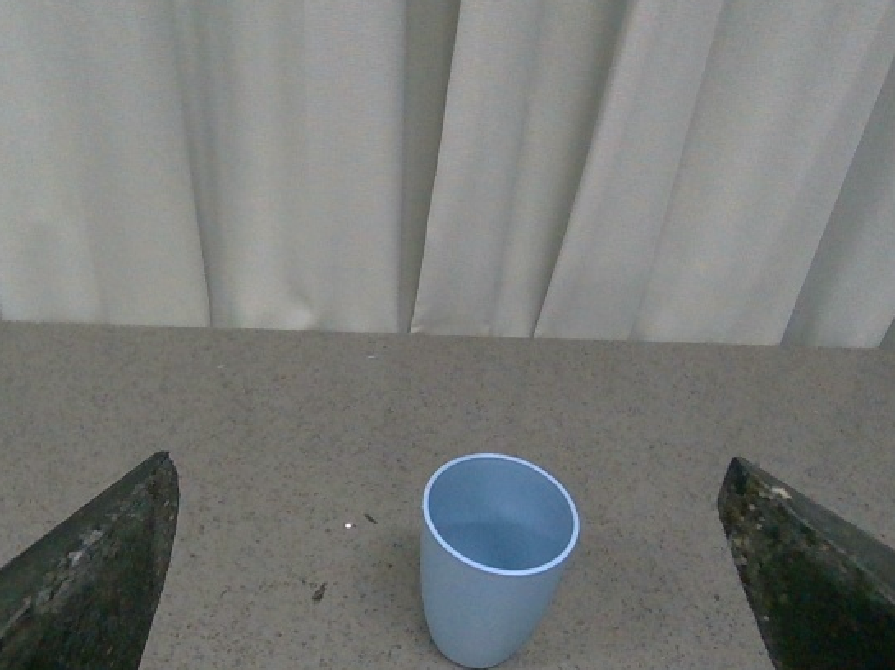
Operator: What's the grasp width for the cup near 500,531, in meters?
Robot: 0.071 meters.
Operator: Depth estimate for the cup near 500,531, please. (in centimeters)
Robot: 38.1 centimeters.
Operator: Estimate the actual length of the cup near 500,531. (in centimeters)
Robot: 11.0 centimeters.
